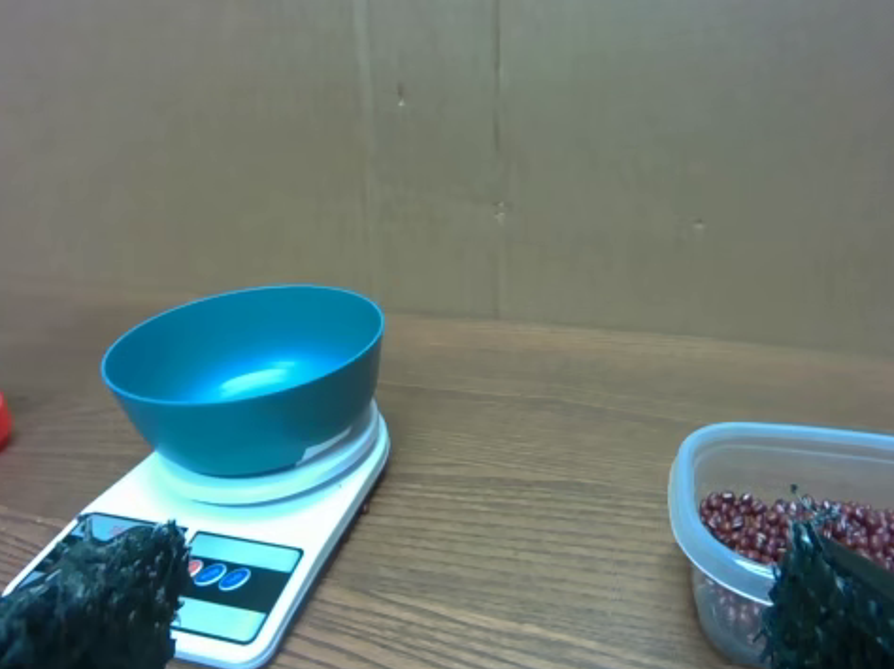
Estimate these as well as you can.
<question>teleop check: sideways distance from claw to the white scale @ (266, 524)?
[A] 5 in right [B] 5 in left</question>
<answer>B</answer>
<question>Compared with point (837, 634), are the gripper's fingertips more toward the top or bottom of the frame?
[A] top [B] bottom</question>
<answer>A</answer>
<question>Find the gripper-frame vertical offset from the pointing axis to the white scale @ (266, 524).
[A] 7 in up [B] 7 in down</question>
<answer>B</answer>
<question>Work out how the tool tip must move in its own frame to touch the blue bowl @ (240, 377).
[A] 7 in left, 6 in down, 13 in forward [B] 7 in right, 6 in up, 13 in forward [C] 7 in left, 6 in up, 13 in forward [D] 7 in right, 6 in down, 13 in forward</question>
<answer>A</answer>
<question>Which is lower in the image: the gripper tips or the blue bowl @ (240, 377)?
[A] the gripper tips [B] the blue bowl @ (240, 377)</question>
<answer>A</answer>
